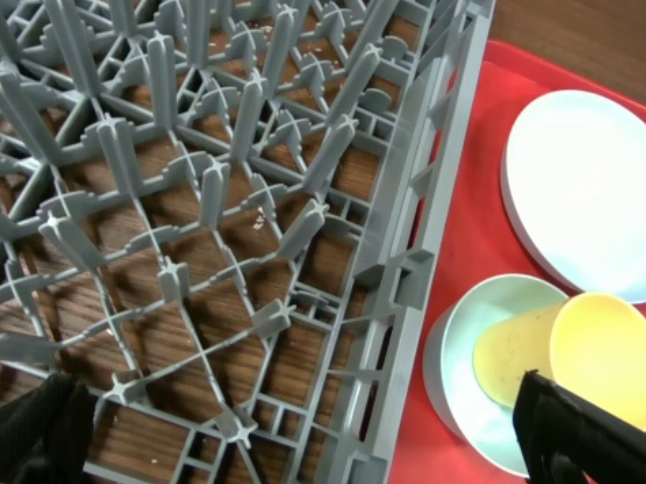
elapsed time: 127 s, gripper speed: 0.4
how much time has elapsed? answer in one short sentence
127 s have elapsed.
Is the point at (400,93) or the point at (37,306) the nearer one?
point at (37,306)
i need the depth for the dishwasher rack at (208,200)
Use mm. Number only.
230
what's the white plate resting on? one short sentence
the white plate is on a red tray.
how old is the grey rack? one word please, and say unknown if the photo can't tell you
unknown
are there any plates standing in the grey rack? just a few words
no, it's empty
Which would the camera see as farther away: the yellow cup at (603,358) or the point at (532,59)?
point at (532,59)
